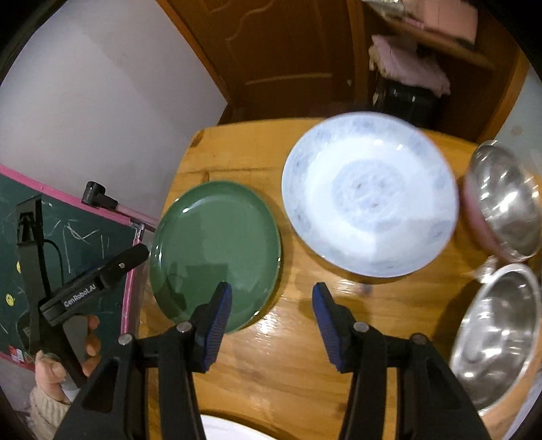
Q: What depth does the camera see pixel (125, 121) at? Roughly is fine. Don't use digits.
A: Five hundred ninety-nine millimetres
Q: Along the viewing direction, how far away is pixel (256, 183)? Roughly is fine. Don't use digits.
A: Two hundred forty-two millimetres
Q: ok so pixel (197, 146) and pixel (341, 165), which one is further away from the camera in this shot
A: Pixel (197, 146)
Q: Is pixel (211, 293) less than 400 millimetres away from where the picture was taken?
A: Yep
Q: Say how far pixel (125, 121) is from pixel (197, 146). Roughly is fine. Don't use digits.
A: Six hundred forty-nine millimetres
